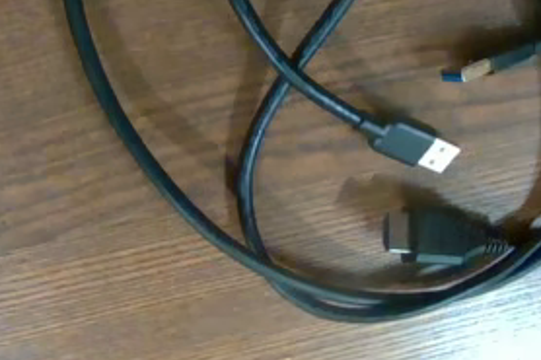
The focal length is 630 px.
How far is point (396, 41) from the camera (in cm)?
22.2
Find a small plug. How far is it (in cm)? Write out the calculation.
Location: (432, 234)
Edge pixels: (446, 209), (446, 263)
Size in the image = 263 − 209 = 54 px
Physical size ≈ 2.0 cm
Distance from the camera = focal length × physical size ÷ size in the image = 630 × 2.0 ÷ 54 = 23.3 cm
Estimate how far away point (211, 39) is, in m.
0.210
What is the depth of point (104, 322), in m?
0.220
